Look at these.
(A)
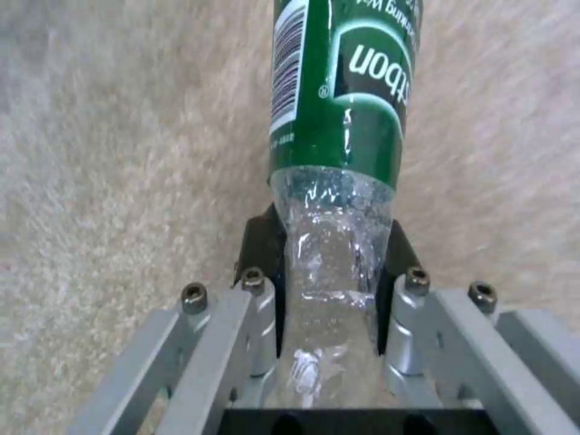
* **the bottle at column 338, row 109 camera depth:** 0.094 m
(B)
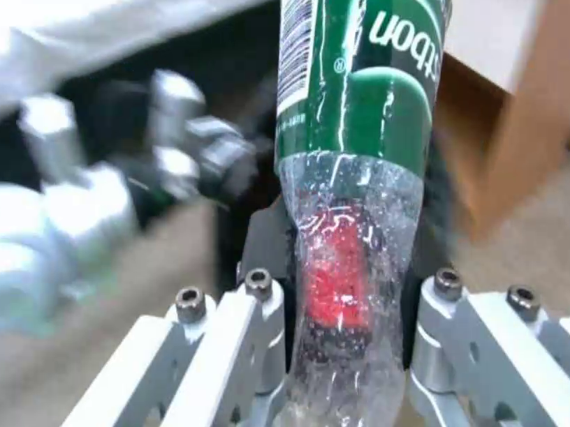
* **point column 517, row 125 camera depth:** 0.622 m
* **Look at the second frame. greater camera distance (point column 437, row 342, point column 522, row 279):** point column 522, row 279
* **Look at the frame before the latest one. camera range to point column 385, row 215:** 0.103 m
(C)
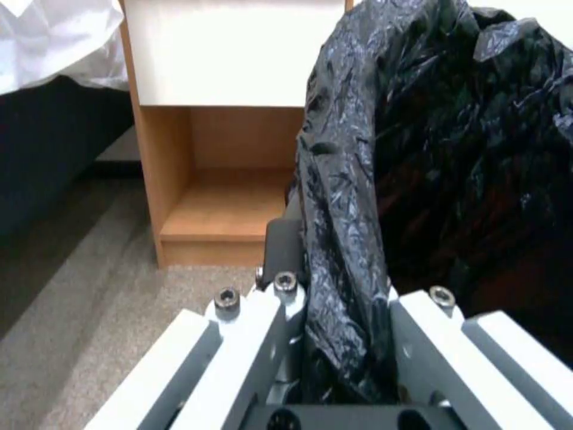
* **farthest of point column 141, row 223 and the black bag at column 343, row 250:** point column 141, row 223
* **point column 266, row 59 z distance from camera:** 0.506 m
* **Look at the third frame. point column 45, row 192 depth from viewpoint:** 0.460 m
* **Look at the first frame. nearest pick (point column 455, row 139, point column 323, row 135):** point column 323, row 135
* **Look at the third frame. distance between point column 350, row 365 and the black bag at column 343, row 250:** 0.026 m
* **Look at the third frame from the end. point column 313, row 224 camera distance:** 0.101 m
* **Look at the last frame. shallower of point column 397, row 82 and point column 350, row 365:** point column 350, row 365
